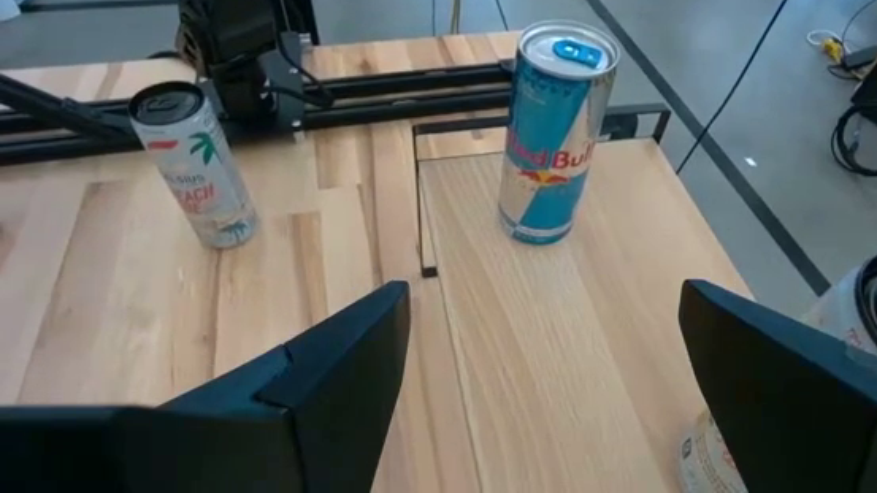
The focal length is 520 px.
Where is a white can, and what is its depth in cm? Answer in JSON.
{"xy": [175, 119], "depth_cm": 38.9}
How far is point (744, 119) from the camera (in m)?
2.116
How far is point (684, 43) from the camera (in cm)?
247.4
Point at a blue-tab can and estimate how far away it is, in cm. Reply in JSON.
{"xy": [565, 59], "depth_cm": 26.1}
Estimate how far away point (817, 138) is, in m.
2.077
